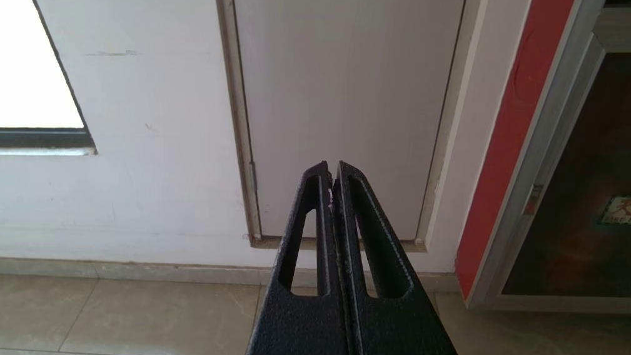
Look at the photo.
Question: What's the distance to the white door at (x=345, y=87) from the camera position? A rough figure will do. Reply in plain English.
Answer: Depth: 1.03m.

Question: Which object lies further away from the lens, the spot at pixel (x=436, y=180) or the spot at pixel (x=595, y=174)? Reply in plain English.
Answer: The spot at pixel (x=436, y=180) is further away.

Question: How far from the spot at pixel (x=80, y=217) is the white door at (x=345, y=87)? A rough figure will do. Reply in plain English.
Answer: I get 0.95m.

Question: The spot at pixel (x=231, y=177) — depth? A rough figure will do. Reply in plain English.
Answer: That's 1.18m.

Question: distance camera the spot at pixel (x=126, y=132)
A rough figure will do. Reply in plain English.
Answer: 1.09m from the camera.

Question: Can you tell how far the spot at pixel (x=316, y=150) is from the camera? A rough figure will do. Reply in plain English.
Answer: The depth is 1.14m.

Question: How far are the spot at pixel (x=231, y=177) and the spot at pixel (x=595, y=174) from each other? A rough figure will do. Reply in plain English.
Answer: I'd say 0.89m.

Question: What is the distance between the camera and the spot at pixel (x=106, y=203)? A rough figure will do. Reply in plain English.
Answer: Roughly 1.25m.

